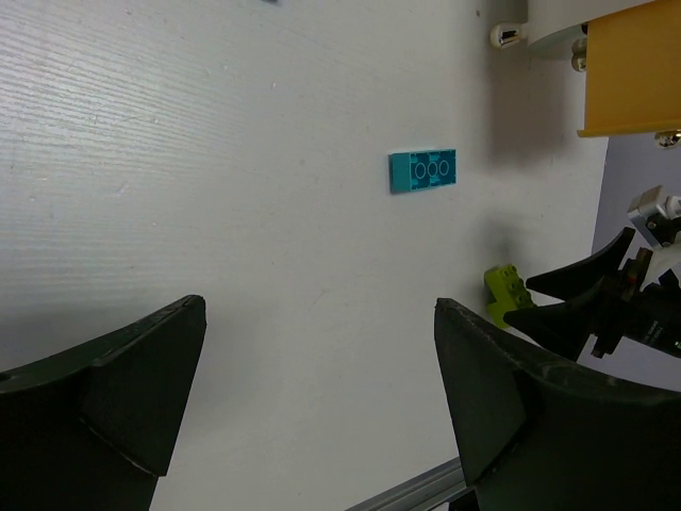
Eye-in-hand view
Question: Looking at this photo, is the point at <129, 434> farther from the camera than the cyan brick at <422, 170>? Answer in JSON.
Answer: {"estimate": false}

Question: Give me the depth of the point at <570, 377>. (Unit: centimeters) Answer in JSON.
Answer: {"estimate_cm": 7.7}

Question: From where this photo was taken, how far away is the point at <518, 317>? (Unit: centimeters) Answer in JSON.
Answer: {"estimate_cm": 42.7}

